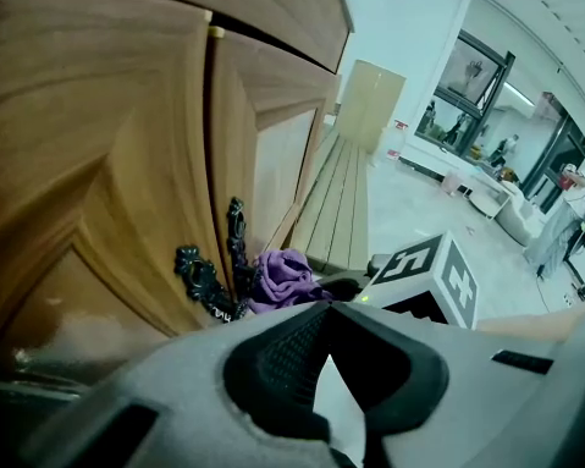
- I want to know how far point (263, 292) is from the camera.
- 8.4 inches.
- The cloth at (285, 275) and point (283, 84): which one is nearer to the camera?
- Point (283, 84).
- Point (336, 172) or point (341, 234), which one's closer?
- Point (341, 234).
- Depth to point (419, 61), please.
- 46.1 inches.
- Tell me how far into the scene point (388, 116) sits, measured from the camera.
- 66.9 inches.
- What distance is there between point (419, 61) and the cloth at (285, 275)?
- 98.8 inches.
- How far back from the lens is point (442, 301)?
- 3.3 inches.
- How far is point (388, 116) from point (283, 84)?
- 91.5 inches.
